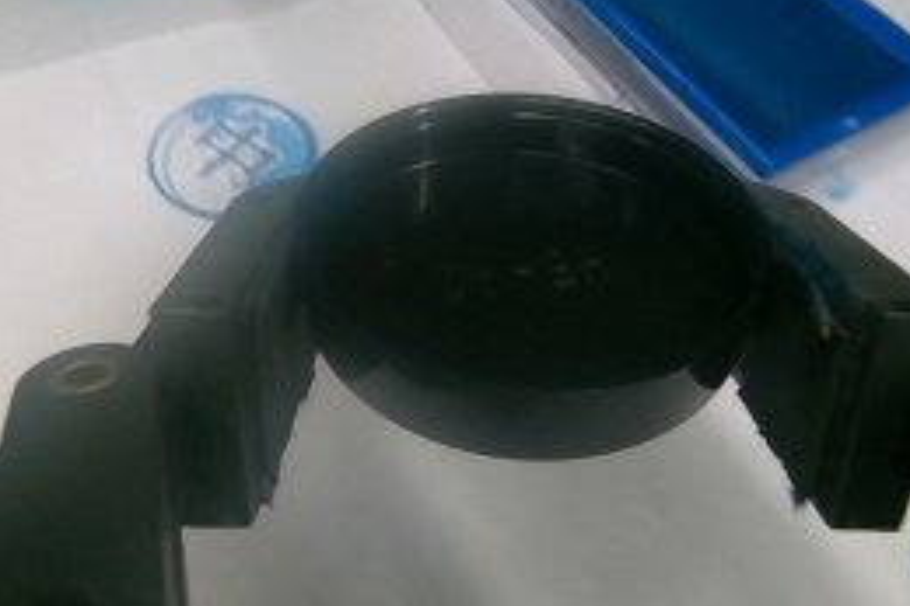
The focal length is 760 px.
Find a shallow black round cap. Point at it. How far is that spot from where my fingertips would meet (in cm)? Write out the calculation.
Where the fingertips would meet: at (513, 272), depth ≈ 11.2 cm
Shallow black round cap: at (530, 239), depth ≈ 10.5 cm
Forward = object depth - fingertip depth = 10.5 - 11.2 = -0.7 cm
Right of the fingertips ≈ 0.2 cm
Down from the fingertips ≈ -0.5 cm
Distance = √(forward² + right² + down²) = √((-0.7)² + 0.2² + (-0.5)²) = 0.9 cm
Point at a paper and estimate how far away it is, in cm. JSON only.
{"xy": [40, 183], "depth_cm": 17.6}
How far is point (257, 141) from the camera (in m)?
0.190
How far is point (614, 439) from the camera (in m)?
0.079
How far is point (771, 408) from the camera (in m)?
0.088
